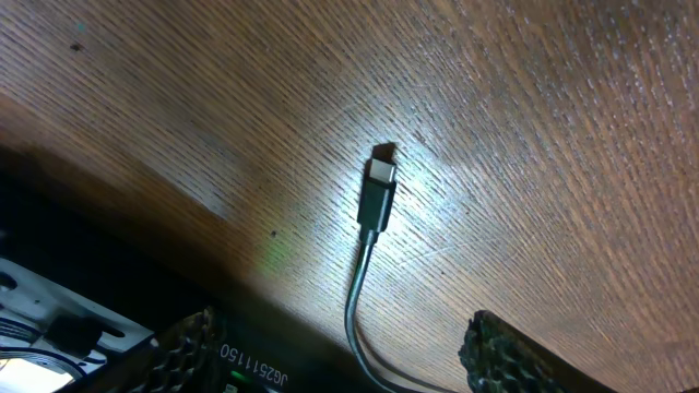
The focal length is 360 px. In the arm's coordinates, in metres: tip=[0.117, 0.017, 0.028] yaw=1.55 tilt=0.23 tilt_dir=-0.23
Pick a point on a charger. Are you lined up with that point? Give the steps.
Charger: pixel (378, 197)
Going straight down, the gripper lands at: (352, 218)
Offset right in the image ≈ 0.009 m
Offset up in the image ≈ 0.015 m
Image right, in the arm's axes = (cos(yaw), sin(yaw)) = (cos(1.55), sin(1.55)) = (0.021, 1.000)
Image up, in the arm's axes = (-sin(yaw), cos(yaw)) = (-1.000, 0.021)
Move = offset right × image right + offset up × image up = 0.009 × (0.021, 1.000) + 0.015 × (-1.000, 0.021) = (-0.015, 0.009) m
Target = tip + move = (0.117, 0.017) + (-0.015, 0.009) = (0.102, 0.026) m
Length of the move = √((-0.015)² + 0.009²) = 0.017 m
Lined up (within 0.02 m)? 0.017 < 0.02, so yes
